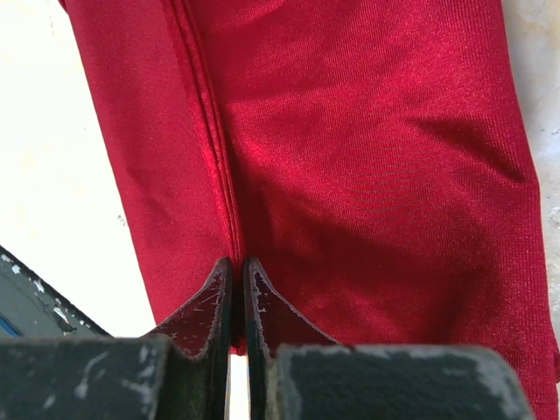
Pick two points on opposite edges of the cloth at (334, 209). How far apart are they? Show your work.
True span ≈ 16.2 cm
Edges: (125, 209), (539, 209)
Span in the image = 539 − 125 = 414 px
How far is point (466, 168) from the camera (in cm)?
10.7
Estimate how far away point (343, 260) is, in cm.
13.5
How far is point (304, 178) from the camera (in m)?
0.136
